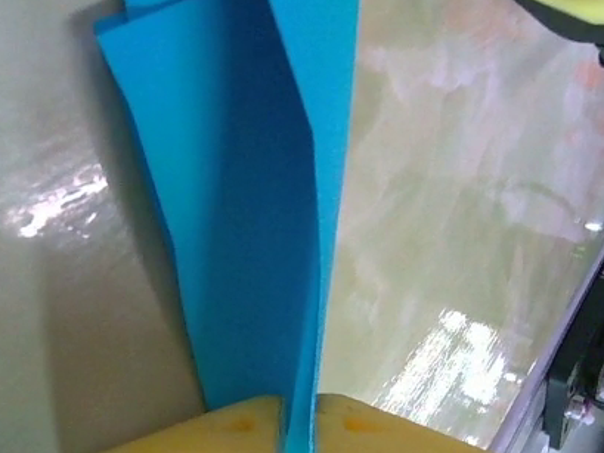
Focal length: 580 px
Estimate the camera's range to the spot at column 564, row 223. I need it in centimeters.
24.4
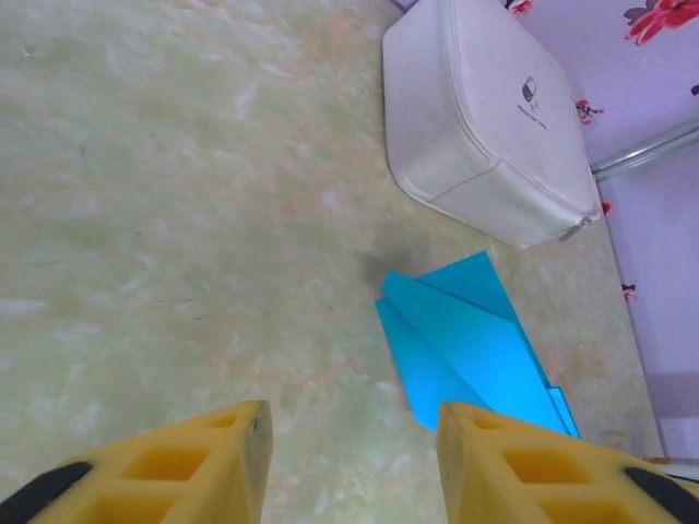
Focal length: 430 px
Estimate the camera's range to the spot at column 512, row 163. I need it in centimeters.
37.8
